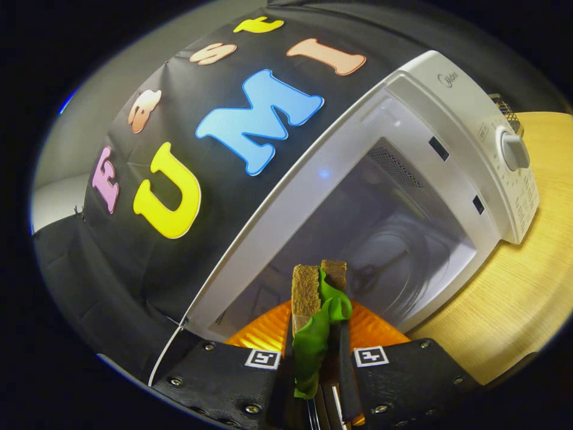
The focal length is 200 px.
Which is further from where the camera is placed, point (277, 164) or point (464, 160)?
point (277, 164)

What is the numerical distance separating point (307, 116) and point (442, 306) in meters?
0.596

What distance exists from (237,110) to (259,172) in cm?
25.1

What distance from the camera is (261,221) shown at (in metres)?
0.131

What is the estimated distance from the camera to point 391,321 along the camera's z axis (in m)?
0.162

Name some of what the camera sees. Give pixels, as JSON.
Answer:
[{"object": "microwave", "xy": [407, 197]}]

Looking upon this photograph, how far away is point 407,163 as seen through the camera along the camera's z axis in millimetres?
124

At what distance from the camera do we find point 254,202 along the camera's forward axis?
0.580 meters

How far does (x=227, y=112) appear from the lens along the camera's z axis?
53.0 cm

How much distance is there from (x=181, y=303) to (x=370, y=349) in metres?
0.855

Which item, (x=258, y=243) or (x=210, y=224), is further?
(x=210, y=224)

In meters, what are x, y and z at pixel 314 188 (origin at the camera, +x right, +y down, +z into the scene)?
(0.018, -0.020, 0.127)

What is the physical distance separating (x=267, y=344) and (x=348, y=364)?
0.132 feet

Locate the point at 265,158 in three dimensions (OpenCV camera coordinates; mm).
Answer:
(-64, -189, 551)

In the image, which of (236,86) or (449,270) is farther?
(236,86)

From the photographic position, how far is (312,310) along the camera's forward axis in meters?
0.097

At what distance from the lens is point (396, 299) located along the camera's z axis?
0.179 meters

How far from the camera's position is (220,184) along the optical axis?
581mm
